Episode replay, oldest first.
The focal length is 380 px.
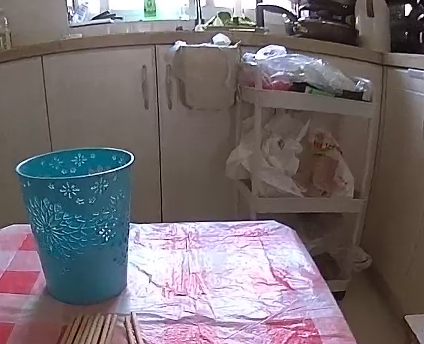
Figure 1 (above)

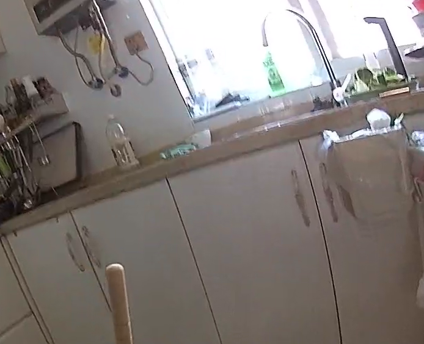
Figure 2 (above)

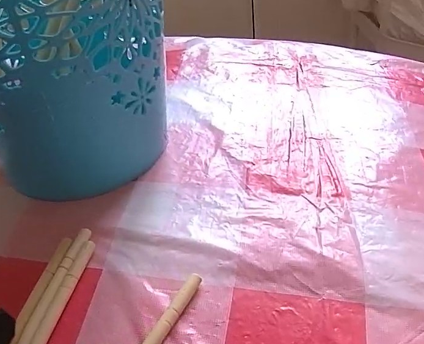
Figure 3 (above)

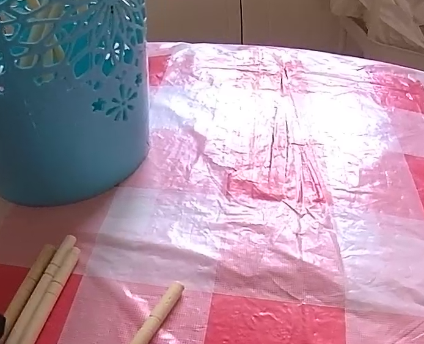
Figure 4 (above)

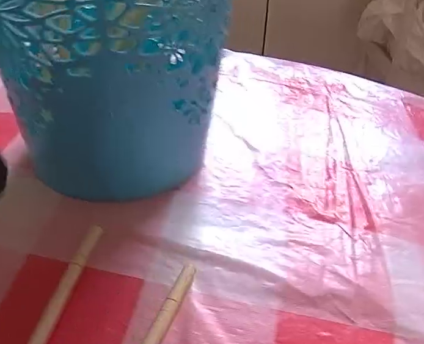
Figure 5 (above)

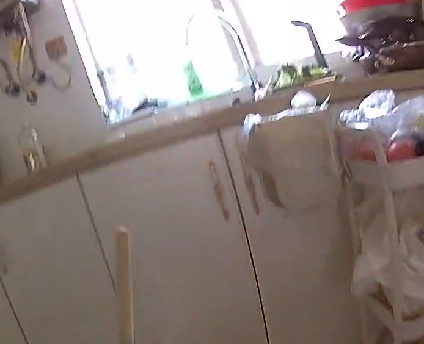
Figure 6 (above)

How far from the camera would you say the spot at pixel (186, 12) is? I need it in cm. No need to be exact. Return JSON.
{"value_cm": 148}
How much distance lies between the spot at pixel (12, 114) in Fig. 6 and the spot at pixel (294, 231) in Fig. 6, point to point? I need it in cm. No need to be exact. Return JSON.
{"value_cm": 127}
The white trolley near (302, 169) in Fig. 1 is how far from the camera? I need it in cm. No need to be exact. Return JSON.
{"value_cm": 114}
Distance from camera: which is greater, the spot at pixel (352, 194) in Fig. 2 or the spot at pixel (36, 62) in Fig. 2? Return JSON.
{"value": "spot at pixel (36, 62) in Fig. 2"}
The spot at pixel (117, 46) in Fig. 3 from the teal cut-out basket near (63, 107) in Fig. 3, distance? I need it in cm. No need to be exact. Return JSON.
{"value_cm": 3}
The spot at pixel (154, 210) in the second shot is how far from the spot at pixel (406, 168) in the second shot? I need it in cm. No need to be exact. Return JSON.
{"value_cm": 68}
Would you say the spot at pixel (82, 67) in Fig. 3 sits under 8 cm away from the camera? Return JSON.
{"value": false}
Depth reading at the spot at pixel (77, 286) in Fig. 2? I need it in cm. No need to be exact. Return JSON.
{"value_cm": 121}
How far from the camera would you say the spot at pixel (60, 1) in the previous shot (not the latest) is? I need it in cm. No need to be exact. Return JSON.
{"value_cm": 11}
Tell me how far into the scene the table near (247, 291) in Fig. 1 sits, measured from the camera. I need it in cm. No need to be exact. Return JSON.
{"value_cm": 44}
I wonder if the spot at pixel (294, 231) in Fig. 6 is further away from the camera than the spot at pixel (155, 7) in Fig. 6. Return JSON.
{"value": false}
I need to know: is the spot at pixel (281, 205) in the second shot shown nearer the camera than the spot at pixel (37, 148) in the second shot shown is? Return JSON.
{"value": true}
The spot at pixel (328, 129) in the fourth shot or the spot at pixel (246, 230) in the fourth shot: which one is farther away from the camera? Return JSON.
{"value": "spot at pixel (328, 129) in the fourth shot"}
